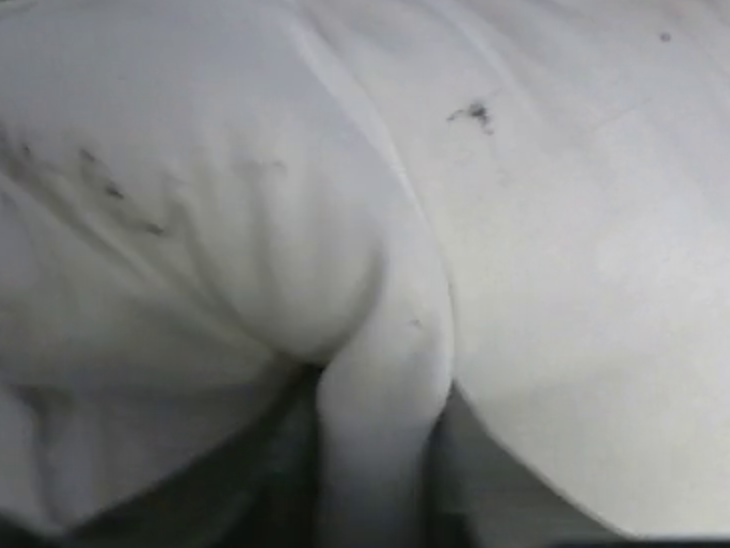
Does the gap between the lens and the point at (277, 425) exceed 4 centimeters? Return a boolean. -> true
